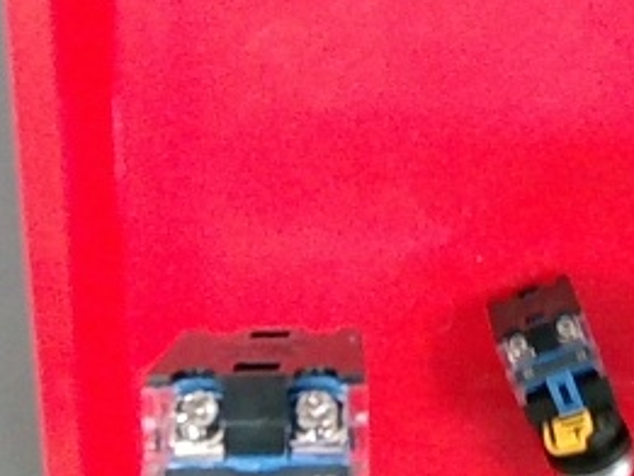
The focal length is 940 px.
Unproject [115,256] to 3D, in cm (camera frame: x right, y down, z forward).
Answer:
(-7.0, 0.6, 33.0)

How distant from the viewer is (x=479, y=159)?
1.020 ft

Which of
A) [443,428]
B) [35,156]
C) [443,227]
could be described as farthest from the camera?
[443,428]

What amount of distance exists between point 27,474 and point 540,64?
243mm

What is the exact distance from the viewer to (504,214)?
316 millimetres

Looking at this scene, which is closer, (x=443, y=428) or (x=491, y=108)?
(x=491, y=108)

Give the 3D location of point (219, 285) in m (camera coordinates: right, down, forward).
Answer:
(-0.034, 0.017, 0.332)

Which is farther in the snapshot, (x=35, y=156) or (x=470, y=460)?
(x=470, y=460)

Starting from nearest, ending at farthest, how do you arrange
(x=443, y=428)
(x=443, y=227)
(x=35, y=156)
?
(x=35, y=156) → (x=443, y=227) → (x=443, y=428)

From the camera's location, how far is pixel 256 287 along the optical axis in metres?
0.332

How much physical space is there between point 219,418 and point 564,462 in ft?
0.678

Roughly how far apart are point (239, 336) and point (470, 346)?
19.4cm

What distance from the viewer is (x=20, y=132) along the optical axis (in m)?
0.291

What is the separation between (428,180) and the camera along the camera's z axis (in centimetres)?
31.5

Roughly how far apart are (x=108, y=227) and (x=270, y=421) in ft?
0.684

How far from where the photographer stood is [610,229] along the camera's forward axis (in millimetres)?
314

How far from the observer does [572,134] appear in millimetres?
306

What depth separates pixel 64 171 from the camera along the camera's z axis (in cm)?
29.7

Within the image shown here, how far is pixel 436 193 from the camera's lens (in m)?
0.316

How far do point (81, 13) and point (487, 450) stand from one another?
0.206 m

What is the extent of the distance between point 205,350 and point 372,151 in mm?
181

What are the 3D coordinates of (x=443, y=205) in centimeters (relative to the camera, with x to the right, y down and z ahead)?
(4.3, -1.1, 31.7)

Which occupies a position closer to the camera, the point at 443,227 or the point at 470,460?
the point at 443,227
